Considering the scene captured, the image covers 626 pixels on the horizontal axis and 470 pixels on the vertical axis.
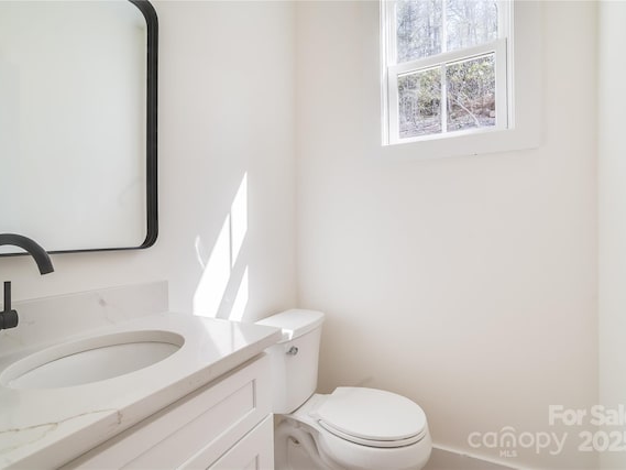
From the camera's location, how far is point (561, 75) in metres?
1.33

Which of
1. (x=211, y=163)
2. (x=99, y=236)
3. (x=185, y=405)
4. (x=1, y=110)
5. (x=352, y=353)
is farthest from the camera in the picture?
(x=352, y=353)

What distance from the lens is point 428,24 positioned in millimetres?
1634

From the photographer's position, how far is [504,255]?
1421mm

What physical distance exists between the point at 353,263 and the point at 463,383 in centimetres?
71

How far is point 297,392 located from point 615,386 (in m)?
1.11

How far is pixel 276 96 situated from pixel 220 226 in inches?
30.8

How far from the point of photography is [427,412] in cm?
158

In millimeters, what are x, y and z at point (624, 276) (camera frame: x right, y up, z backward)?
(949, -128, -1054)

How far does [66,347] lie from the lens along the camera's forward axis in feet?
2.63

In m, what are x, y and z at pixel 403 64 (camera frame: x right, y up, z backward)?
(0.44, 0.82, -1.66)

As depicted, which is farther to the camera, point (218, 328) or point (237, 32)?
point (237, 32)

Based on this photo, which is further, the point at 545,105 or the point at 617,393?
the point at 545,105

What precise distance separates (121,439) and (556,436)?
159cm

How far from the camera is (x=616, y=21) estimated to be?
1.09 m

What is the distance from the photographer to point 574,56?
1.31m

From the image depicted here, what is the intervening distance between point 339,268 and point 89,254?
112 cm

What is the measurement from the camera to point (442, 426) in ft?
5.10

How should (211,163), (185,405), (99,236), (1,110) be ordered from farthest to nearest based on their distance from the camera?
(211,163)
(99,236)
(1,110)
(185,405)

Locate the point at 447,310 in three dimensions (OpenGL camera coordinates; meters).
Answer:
(0.59, -0.34, -1.52)

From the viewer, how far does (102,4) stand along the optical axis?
0.97m

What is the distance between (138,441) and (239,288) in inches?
36.8

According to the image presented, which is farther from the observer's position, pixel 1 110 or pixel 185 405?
pixel 1 110
